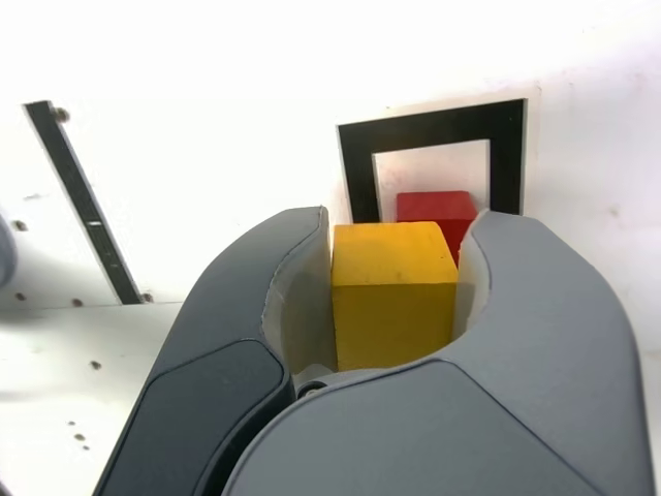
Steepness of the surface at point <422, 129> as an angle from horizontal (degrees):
0
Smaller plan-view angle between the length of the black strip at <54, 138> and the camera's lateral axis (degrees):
79
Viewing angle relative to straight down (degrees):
29
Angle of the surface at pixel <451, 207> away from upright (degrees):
2
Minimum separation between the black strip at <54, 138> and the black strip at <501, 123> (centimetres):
17.1
